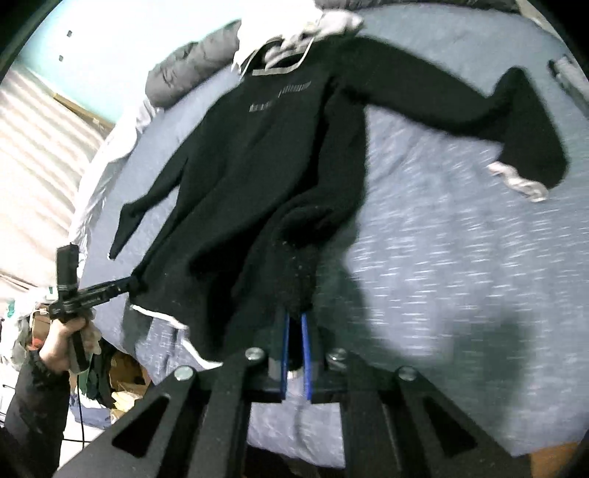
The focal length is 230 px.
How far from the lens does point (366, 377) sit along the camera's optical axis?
2.40 inches

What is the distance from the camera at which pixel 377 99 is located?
0.225m

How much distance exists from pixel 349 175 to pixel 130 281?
337mm

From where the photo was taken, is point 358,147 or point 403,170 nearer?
point 403,170

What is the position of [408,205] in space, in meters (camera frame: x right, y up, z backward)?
(0.104, 0.044, -0.184)

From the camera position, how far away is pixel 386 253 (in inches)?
6.98

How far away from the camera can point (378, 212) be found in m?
0.197

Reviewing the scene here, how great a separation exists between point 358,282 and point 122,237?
59.7cm

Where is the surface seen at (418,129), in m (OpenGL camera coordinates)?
(0.145, 0.145, -0.207)

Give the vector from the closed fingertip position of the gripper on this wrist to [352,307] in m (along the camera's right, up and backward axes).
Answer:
(0.045, -0.006, -0.043)

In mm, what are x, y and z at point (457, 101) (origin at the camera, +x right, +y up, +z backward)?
(189, 176, -165)

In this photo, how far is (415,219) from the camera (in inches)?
6.91

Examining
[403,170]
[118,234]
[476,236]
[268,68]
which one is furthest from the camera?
[118,234]

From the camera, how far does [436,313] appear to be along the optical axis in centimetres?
13.7

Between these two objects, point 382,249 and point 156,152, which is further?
point 156,152

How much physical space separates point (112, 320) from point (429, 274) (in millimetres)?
612

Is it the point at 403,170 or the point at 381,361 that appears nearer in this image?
the point at 381,361

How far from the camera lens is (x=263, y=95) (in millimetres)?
368

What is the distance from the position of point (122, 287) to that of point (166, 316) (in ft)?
0.536

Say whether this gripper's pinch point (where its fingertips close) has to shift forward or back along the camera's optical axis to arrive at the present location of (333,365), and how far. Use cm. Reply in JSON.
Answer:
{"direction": "back", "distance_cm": 5.8}

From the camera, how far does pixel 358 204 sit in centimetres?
21.0

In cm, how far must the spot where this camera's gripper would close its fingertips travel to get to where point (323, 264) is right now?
7.9

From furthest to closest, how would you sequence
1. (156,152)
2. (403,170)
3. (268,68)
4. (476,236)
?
(156,152), (268,68), (403,170), (476,236)

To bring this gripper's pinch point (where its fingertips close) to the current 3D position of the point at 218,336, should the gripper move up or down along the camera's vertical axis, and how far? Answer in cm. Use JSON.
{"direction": "down", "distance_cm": 3.6}

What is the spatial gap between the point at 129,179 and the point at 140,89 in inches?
42.00

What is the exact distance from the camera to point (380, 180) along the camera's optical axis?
21.1 cm

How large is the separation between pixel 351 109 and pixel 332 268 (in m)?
0.215
